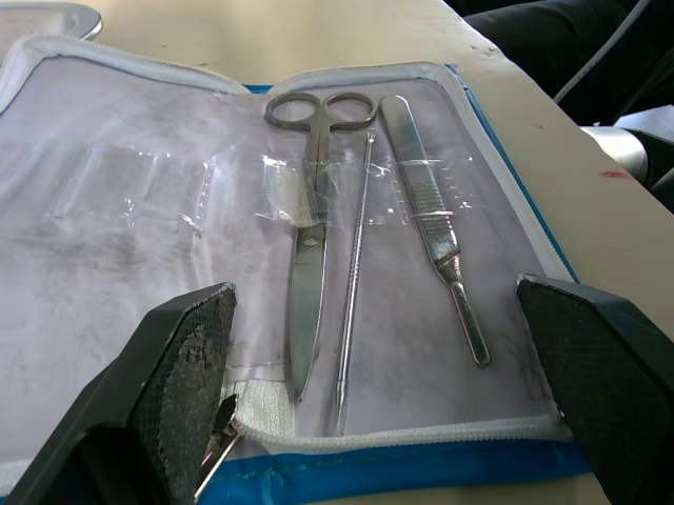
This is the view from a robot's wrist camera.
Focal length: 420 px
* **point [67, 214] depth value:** 11.7cm.
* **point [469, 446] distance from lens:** 7.9cm.
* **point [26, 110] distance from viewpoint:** 15.3cm.
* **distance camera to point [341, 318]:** 10.0cm.
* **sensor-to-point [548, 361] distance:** 8.5cm.
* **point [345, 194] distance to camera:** 12.5cm.
